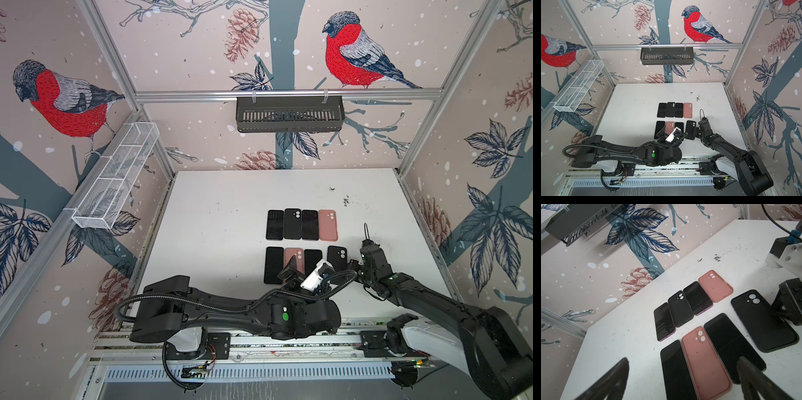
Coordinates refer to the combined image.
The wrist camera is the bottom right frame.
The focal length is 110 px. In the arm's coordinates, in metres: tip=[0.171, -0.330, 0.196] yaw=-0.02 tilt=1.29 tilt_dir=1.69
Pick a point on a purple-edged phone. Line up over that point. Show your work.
Purple-edged phone: pixel (664, 321)
Going straight down, the gripper lands at: (722, 394)
Gap right in the image ≈ -0.157 m
Gap up in the image ≈ 0.206 m
Image right, in the arm's axes = (cos(yaw), sin(yaw)) = (cos(-0.02), sin(-0.02)) = (1.000, -0.020)
Image up, in the arm's axes = (-sin(yaw), cos(yaw)) = (0.020, 1.000)
Move = gap right × image right + gap up × image up = -0.157 × (1.000, -0.020) + 0.206 × (0.020, 1.000) = (-0.153, 0.209) m
Goal = tip + move = (0.171, -0.330) + (-0.153, 0.209) = (0.018, -0.121) m
Length of the move = √((-0.153)² + 0.209²) = 0.259 m
Already lined up (within 0.02 m)? 0.259 ≥ 0.02, so no
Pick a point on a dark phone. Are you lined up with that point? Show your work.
Dark phone: pixel (675, 370)
Going straight down, the gripper lands at: (722, 394)
Gap right in the image ≈ -0.105 m
Gap up in the image ≈ 0.051 m
Image right, in the arm's axes = (cos(yaw), sin(yaw)) = (cos(-0.02), sin(-0.02)) = (1.000, -0.020)
Image up, in the arm's axes = (-sin(yaw), cos(yaw)) = (0.020, 1.000)
Move = gap right × image right + gap up × image up = -0.105 × (1.000, -0.020) + 0.051 × (0.020, 1.000) = (-0.104, 0.053) m
Goal = tip + move = (0.171, -0.330) + (-0.104, 0.053) = (0.067, -0.277) m
Length of the move = √((-0.104)² + 0.053²) = 0.117 m
Lined up (within 0.02 m)? 0.117 ≥ 0.02, so no
